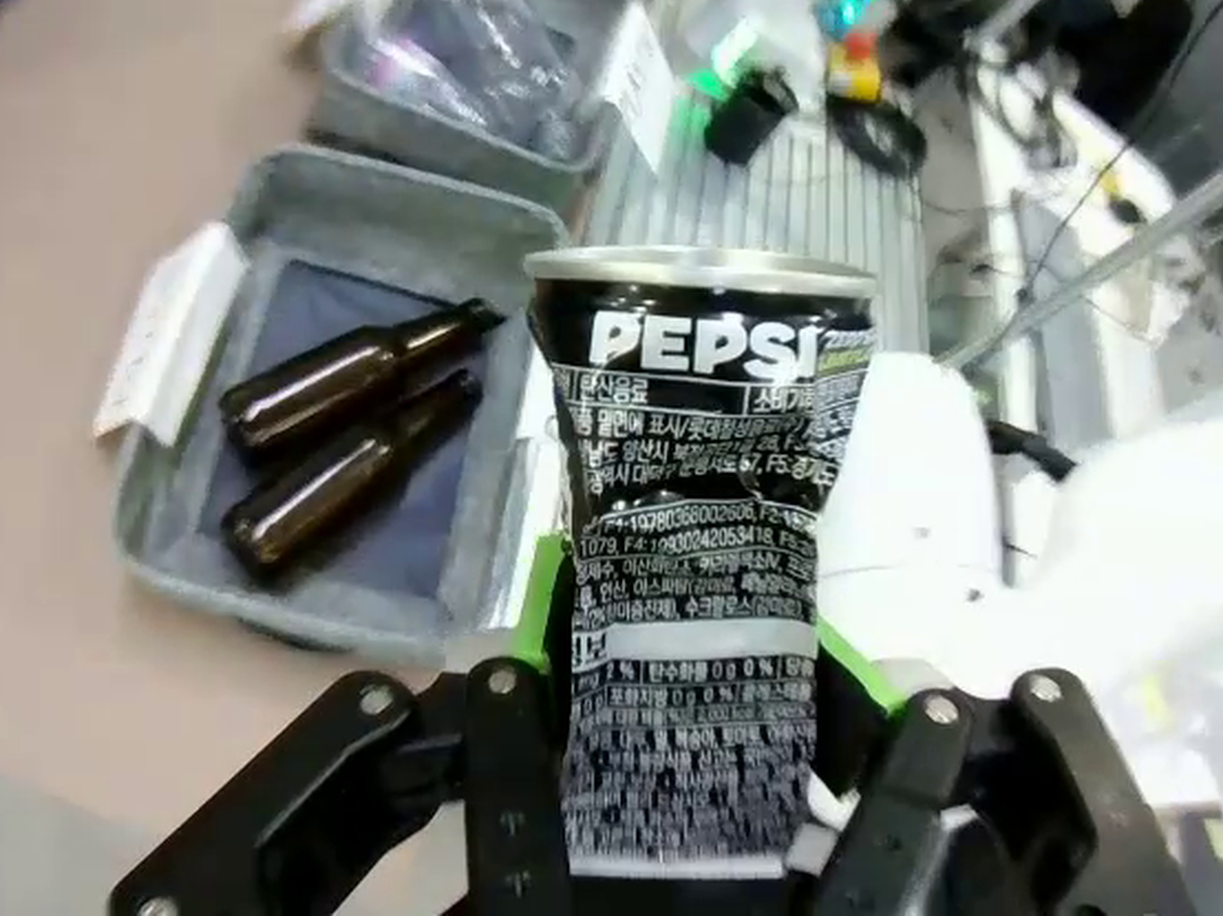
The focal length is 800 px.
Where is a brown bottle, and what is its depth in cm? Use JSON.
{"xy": [288, 517], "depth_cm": 44.5}
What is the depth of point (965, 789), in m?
0.098
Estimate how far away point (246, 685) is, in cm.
43.8
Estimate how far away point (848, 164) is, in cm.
105.5
